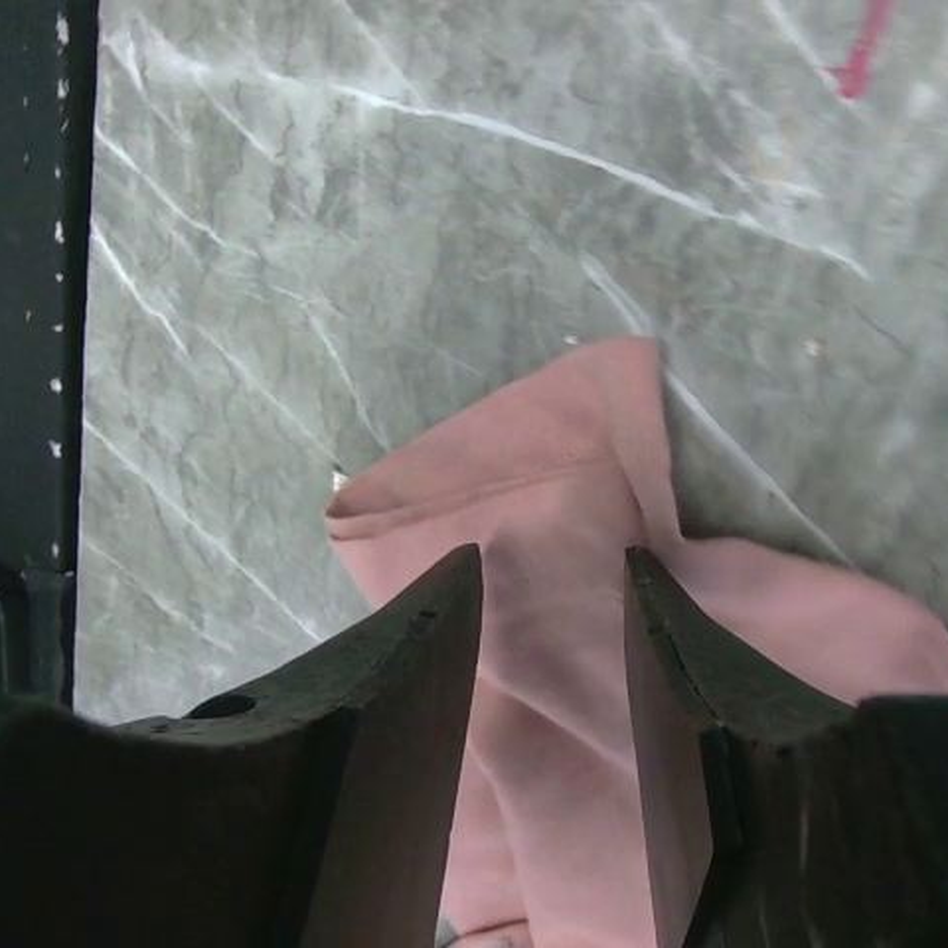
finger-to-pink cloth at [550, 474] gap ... 0.018 meters
